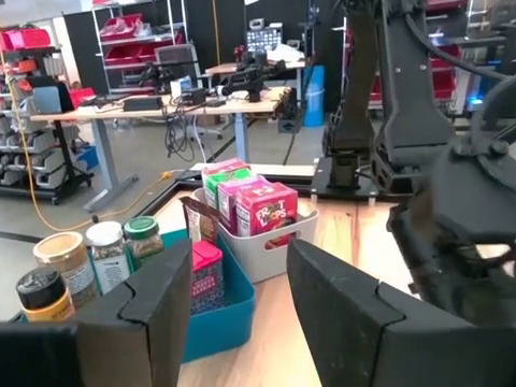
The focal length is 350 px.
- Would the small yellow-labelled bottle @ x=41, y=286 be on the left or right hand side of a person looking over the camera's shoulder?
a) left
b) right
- a) left
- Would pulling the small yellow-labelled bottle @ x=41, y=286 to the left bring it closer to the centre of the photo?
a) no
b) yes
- a) no
